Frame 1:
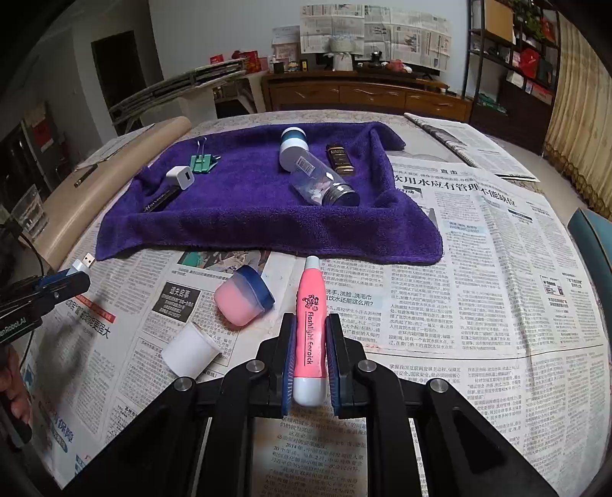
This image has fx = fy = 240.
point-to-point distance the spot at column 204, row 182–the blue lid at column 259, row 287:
20 centimeters
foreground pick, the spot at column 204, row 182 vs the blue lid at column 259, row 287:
The blue lid at column 259, row 287
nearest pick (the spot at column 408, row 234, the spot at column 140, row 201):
The spot at column 408, row 234
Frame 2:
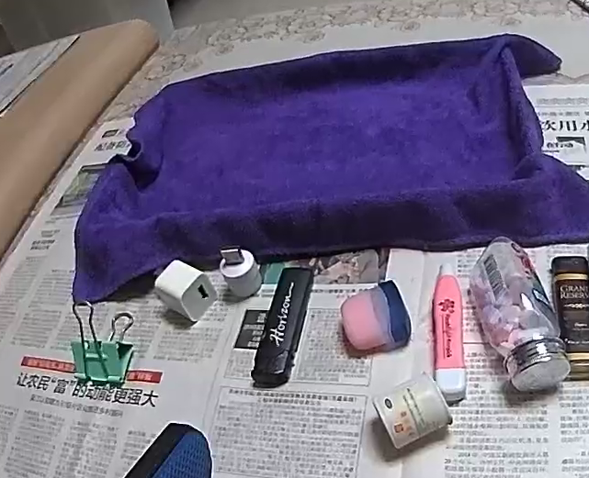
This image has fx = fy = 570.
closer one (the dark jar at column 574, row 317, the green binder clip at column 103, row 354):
The dark jar
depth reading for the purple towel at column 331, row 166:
43 centimeters
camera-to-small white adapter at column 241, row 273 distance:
36 centimeters
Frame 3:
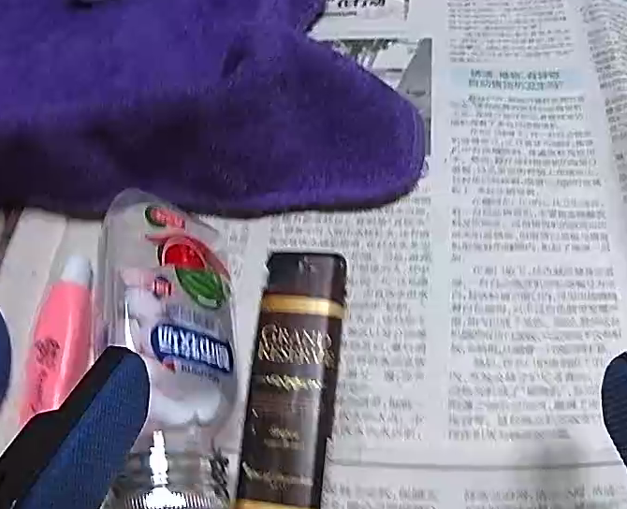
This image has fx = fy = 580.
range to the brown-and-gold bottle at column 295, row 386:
14 centimeters
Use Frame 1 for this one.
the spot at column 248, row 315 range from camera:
15 centimeters
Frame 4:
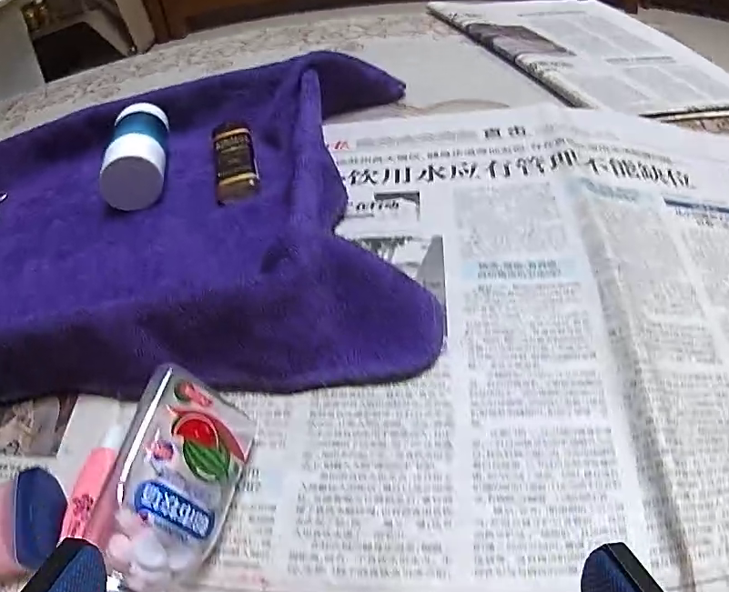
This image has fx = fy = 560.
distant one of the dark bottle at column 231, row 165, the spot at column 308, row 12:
The spot at column 308, row 12
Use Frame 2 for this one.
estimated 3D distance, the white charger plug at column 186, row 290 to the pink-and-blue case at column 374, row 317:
12 centimeters
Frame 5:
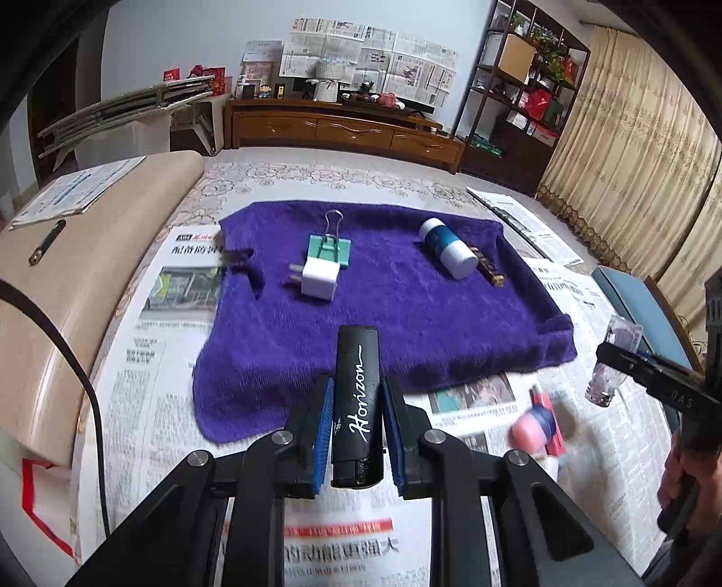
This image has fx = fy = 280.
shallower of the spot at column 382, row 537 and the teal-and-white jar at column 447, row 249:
The spot at column 382, row 537
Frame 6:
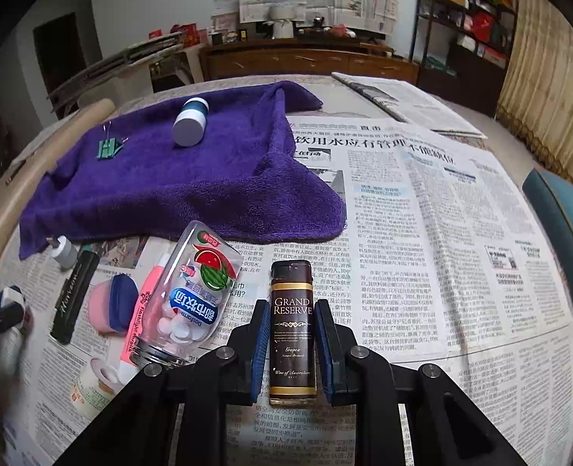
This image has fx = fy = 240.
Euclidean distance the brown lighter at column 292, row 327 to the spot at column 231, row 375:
5 centimeters
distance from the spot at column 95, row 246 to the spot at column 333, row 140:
26 centimeters
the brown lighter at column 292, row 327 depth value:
11 centimeters
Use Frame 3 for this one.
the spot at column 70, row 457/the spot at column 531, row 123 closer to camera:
The spot at column 70, row 457
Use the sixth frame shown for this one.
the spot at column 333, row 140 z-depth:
24 centimeters
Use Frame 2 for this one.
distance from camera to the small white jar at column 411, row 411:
25 centimeters
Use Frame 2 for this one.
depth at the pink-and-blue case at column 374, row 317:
31 centimeters
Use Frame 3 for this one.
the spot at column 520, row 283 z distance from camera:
16 centimeters
